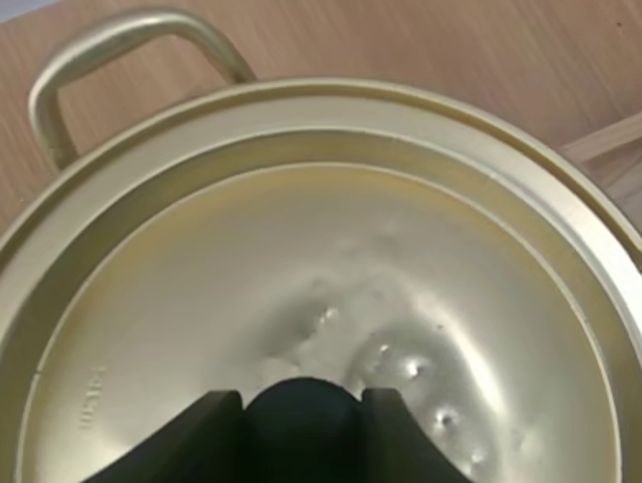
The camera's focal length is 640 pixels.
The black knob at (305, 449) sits 11.8 cm from the camera.
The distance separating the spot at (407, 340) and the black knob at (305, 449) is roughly 3.7 cm.
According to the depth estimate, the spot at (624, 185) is 22.0 cm from the camera.
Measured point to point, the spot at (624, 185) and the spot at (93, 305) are 17.8 cm apart.
